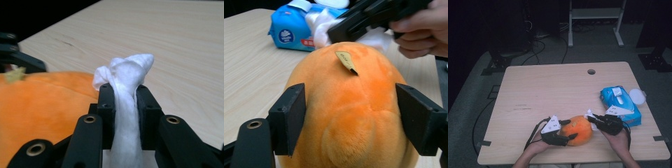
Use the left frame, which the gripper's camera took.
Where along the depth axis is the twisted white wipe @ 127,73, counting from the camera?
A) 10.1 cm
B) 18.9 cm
A
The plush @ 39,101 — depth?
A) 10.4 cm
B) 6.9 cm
A
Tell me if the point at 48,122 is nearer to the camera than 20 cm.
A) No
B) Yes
B
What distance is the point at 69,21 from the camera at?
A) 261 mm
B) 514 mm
B
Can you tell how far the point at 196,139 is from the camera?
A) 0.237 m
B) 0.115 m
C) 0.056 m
C
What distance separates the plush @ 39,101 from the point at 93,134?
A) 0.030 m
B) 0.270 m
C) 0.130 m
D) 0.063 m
D
